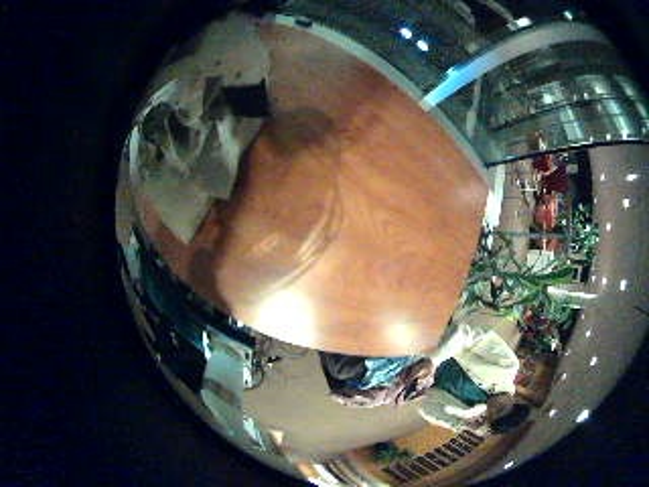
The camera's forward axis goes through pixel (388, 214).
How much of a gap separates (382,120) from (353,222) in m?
0.225

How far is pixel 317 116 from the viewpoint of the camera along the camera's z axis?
234 mm

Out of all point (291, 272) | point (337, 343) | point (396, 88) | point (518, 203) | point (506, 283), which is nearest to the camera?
point (291, 272)

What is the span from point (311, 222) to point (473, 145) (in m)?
1.091

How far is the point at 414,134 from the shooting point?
342 millimetres

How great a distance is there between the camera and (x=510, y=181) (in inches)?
98.84

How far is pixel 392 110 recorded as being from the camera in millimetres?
314

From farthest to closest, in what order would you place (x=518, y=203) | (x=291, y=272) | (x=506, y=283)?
1. (x=518, y=203)
2. (x=506, y=283)
3. (x=291, y=272)

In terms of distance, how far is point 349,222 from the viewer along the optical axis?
0.262 m

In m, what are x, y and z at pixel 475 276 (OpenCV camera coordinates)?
(0.407, 0.295, 0.629)

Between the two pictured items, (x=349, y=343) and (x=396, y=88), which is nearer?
(x=349, y=343)

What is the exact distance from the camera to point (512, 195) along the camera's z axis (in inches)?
97.91

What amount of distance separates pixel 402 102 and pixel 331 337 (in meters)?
0.549

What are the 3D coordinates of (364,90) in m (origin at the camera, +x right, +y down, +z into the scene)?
(-0.057, -0.278, 0.279)

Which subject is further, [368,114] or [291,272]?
[368,114]

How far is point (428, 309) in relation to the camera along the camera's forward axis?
34.9cm

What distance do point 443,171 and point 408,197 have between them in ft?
0.463

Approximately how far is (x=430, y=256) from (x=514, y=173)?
345.7cm

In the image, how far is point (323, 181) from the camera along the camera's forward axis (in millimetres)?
241

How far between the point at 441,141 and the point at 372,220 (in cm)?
29.8

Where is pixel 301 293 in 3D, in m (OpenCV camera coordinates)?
(-0.148, 0.132, 0.215)

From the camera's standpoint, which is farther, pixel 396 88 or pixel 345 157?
pixel 396 88

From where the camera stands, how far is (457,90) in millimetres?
611
